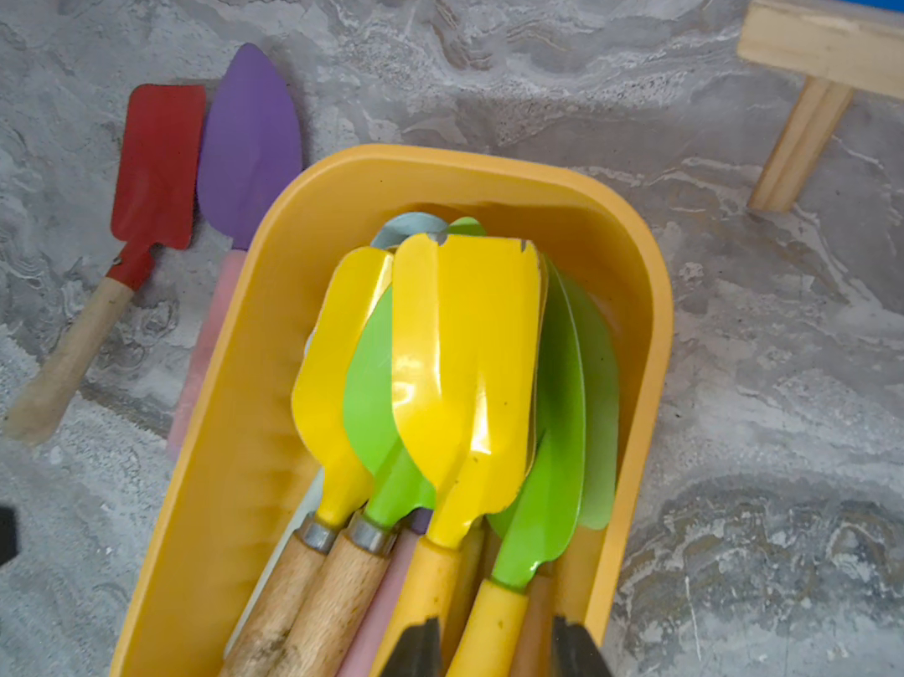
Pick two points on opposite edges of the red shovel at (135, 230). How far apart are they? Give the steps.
Real span ≈ 17.9 cm
Edge pixels: (71, 399), (192, 85)
Span in the image = sqrt((192 - 71)^2 + (399 - 85)^2) = 337 px
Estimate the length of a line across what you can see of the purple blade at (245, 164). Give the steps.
Real span ≈ 8.7 cm
Edge pixels: (221, 231), (279, 76)
Span in the image = sqrt((279 - 221)^2 + (231 - 76)^2) = 165 px
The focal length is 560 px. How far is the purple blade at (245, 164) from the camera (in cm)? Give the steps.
Distance from the camera = focal length * real span / span in the image = 560 * 8.7 / 165 = 29.5 cm
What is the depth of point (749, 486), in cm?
20.9
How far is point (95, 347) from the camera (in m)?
0.308
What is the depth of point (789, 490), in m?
0.205
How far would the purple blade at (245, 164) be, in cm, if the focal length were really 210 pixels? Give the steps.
Distance from the camera = focal length * real span / span in the image = 210 * 8.7 / 165 = 11.1 cm
